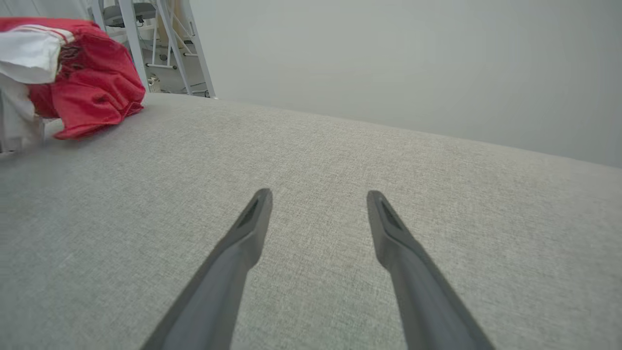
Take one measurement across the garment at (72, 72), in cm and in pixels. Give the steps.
True size: about 15.2 cm
Endpoints: (72, 19), (72, 138)
Apparent size = 138 - 19 = 119 px
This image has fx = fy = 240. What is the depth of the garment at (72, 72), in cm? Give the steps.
Distance = focal length * true size / apparent size = 240 * 15.2 / 119 = 30.7 cm
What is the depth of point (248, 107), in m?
0.399
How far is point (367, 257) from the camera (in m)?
0.161
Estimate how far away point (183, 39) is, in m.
2.466
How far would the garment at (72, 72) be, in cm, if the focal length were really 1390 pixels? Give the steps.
Distance = focal length * true size / apparent size = 1390 * 15.2 / 119 = 177.5 cm
